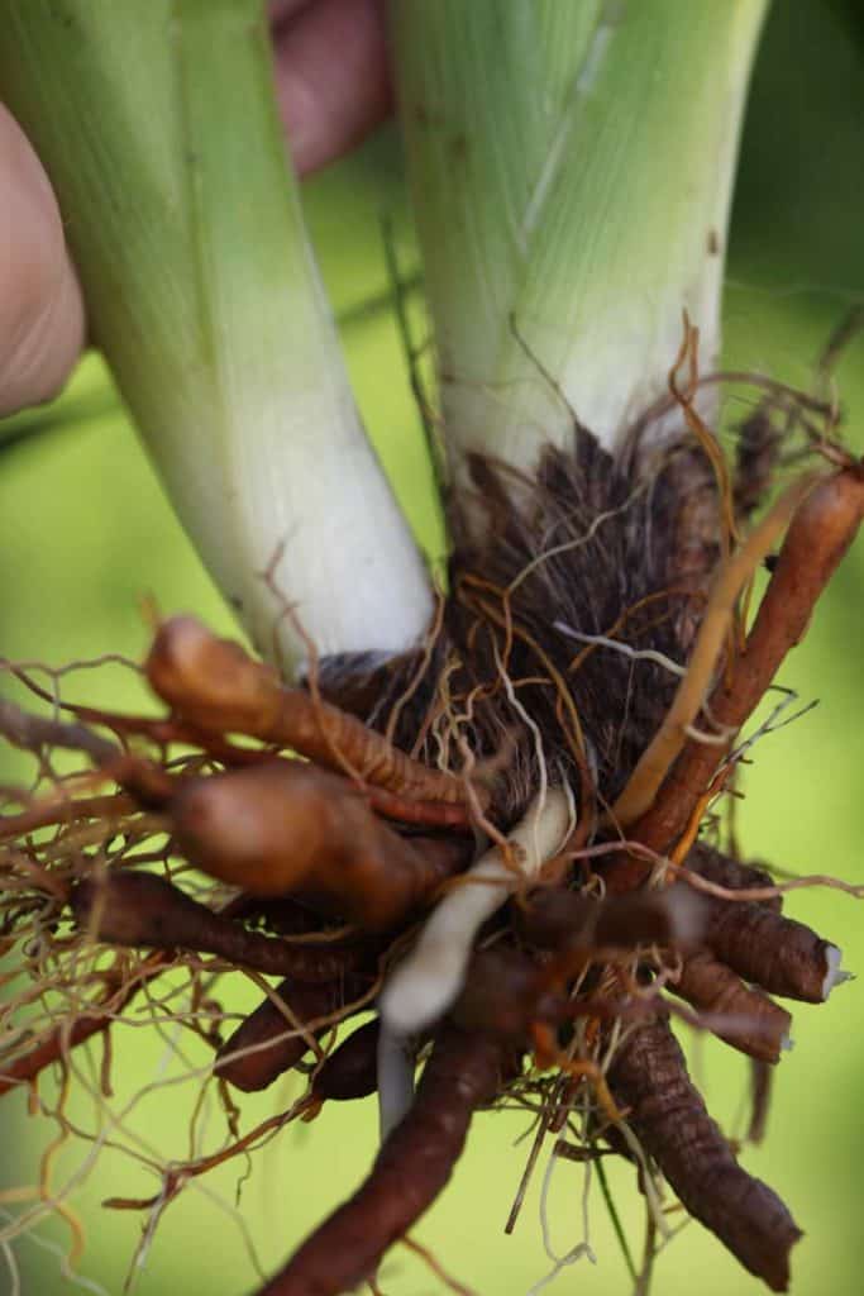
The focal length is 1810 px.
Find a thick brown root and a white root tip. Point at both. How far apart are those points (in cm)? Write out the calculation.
Thick brown root: at (197, 929), depth ≈ 21.9 cm
White root tip: at (467, 918), depth ≈ 20.8 cm
Gap in the image plane ≈ 3.2 cm
Depth gap = 21.9 − 20.8 = 1.1 cm
Total distance = √(gap in the image plane² + depth gap²) = √(3.2² + 1.1²) = 3.4 cm
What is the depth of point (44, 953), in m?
0.230
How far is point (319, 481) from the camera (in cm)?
26.5
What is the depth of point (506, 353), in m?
0.268
